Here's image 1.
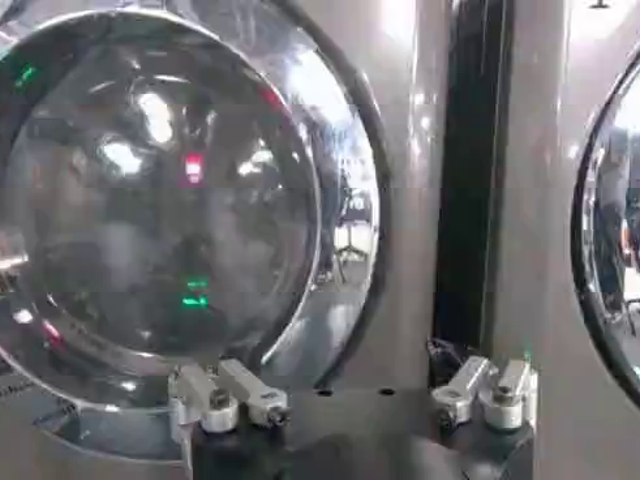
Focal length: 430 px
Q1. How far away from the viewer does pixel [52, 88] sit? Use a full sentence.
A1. From where the picture was taken, pixel [52, 88] is about 20.3 inches away.

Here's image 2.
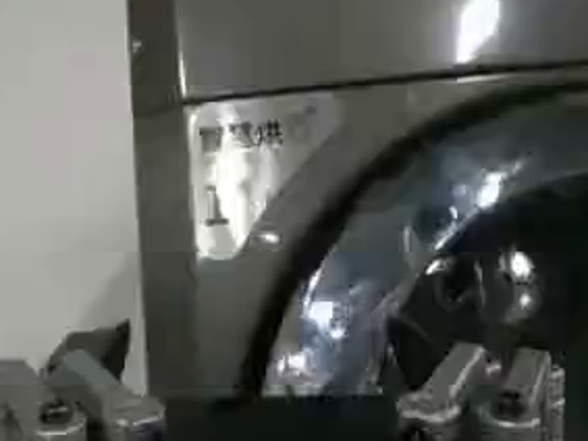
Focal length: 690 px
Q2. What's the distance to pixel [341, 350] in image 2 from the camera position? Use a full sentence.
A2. Pixel [341, 350] in image 2 has a depth from the camera of 19.2 inches.

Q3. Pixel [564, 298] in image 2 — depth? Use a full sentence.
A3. The range from the camera to pixel [564, 298] in image 2 is 21.7 inches.

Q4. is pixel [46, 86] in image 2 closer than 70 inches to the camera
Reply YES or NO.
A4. YES.

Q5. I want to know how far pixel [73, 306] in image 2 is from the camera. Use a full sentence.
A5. The distance between the lens and pixel [73, 306] in image 2 is 48.7 inches.

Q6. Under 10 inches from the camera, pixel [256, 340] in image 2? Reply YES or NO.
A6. NO.

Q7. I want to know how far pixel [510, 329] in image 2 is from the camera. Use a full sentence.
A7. The range from the camera to pixel [510, 329] in image 2 is 21.1 inches.

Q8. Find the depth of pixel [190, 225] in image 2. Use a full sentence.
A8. The estimated depth of pixel [190, 225] in image 2 from the camera is 20.6 inches.

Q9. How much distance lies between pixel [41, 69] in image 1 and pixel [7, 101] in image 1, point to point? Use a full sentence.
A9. Pixel [7, 101] in image 1 lies at a distance from pixel [41, 69] in image 1 of about 2.3 inches.

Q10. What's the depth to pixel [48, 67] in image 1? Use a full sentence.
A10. Judging by eye, pixel [48, 67] in image 1 is 19.7 inches from the camera.

